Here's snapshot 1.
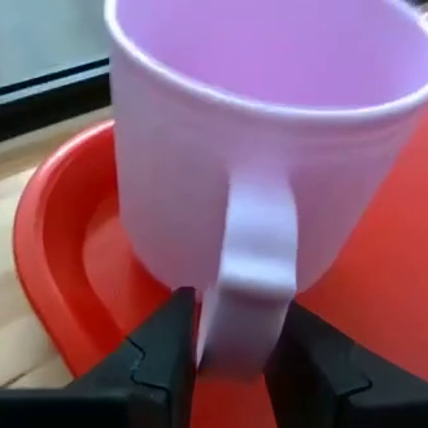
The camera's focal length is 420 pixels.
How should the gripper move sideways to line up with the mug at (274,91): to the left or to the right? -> Right.
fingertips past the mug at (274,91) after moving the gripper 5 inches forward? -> Yes.
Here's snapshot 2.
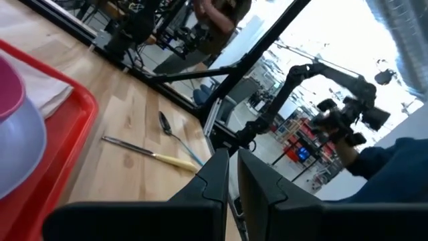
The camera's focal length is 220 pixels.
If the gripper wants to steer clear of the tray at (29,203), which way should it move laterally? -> Right.
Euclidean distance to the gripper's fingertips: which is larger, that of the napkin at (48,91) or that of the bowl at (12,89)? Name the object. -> The napkin.
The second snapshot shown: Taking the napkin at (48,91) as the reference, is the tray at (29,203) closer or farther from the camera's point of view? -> Closer.
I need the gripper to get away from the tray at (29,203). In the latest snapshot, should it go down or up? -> Up.
